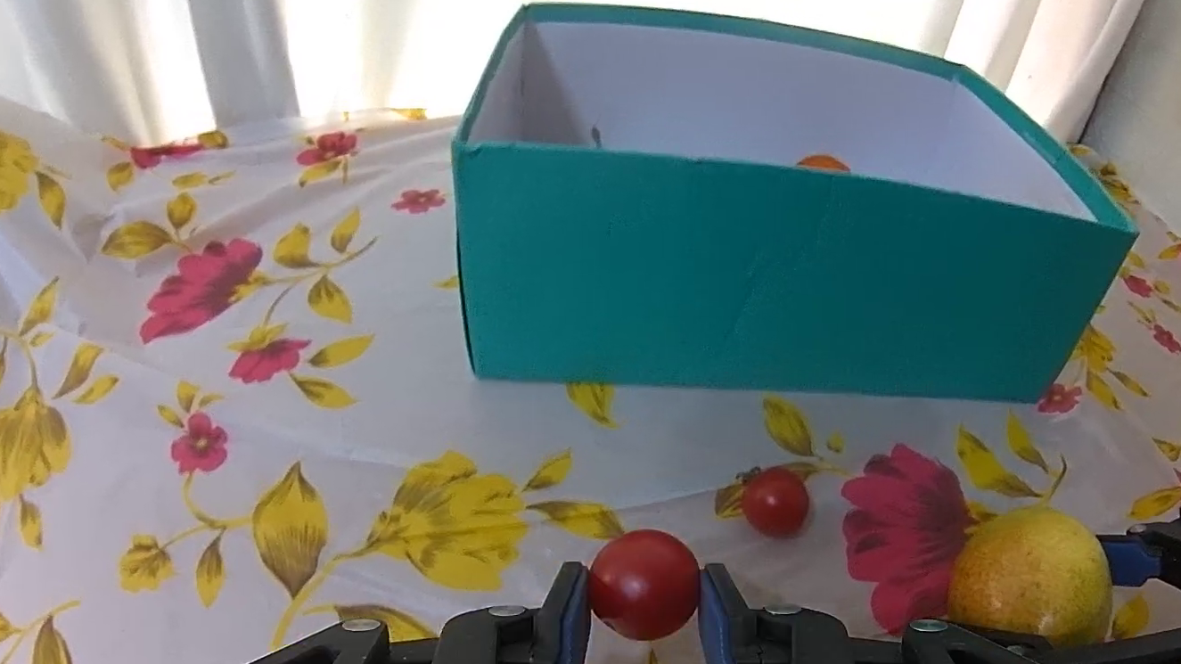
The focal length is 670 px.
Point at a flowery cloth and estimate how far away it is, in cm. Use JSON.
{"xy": [214, 429], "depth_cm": 24.4}
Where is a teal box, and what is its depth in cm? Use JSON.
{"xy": [649, 232], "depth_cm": 22.4}
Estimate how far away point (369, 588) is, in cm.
21.1
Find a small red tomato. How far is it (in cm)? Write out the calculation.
Pixel: (644, 581)
Opposite edges: (643, 529), (643, 640)
Size in pixels = 640 - 529 = 111 px
Actual size ≈ 2.4 cm
Distance = focal length · actual size / size in pixels = 670 · 2.4 / 111 = 14.5 cm
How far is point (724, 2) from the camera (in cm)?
42.8
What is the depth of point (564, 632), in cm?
10.5
